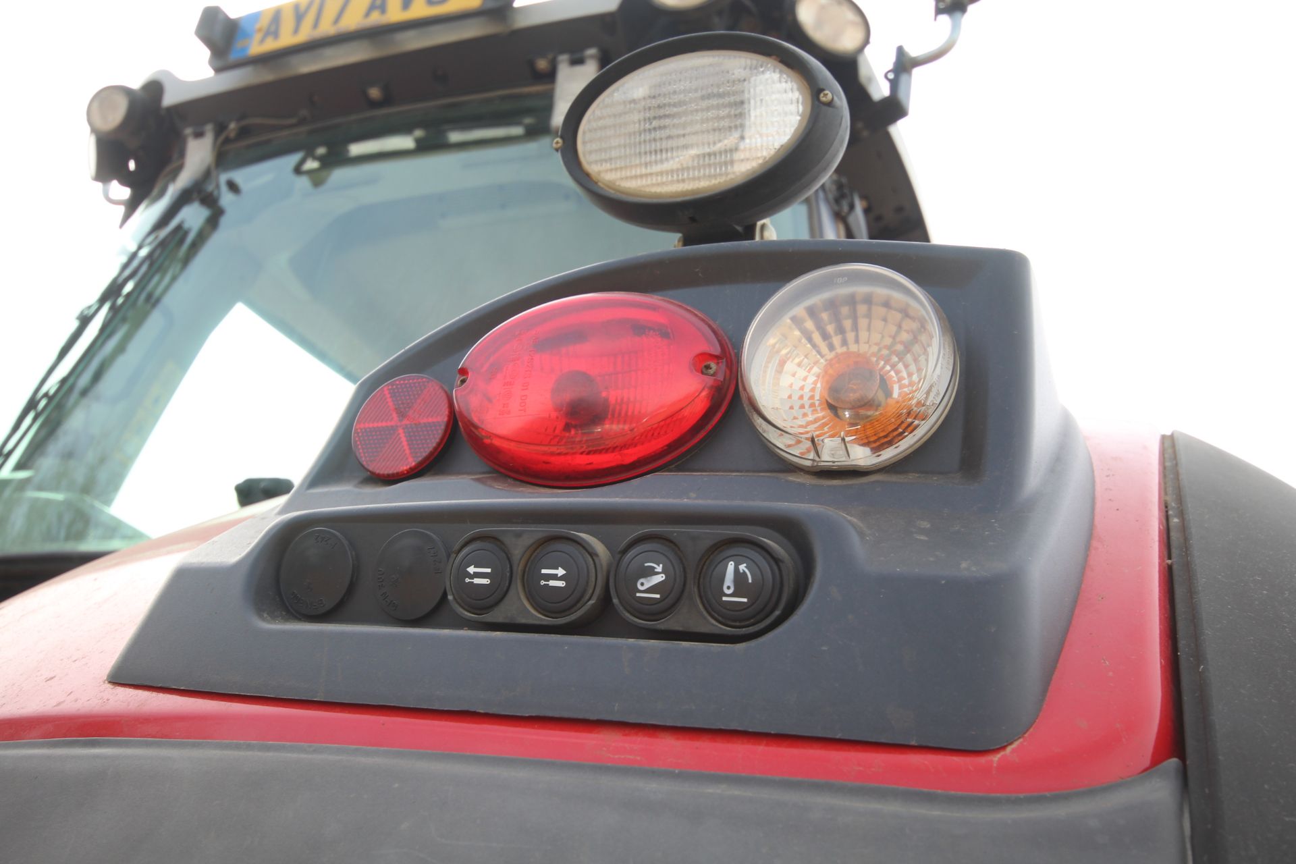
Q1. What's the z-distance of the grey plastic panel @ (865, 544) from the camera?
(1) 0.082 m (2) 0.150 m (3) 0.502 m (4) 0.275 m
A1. (3)

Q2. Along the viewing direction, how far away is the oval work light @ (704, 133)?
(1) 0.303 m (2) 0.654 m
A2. (2)

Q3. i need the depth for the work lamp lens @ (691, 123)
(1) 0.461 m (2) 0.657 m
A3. (2)

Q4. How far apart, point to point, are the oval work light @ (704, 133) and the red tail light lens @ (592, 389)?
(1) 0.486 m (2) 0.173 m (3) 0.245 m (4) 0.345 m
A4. (2)

